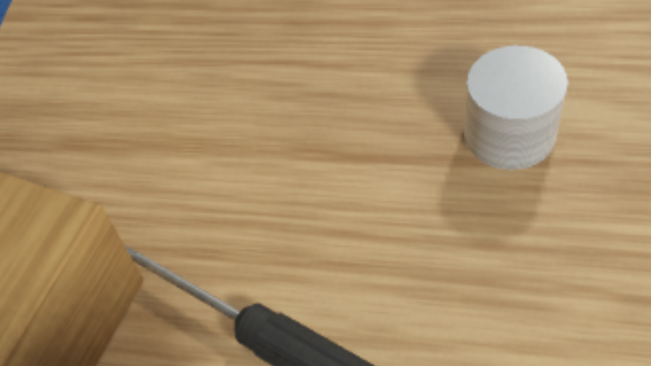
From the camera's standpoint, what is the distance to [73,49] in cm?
34.5

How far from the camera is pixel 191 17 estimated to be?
1.141 ft

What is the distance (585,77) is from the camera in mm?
310

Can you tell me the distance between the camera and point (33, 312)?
224 mm

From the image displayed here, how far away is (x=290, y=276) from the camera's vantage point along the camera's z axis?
27.6cm

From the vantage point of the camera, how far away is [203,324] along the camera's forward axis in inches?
10.59

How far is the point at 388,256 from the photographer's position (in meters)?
0.28

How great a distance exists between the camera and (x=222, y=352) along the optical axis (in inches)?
10.35

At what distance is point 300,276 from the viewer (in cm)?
27.6
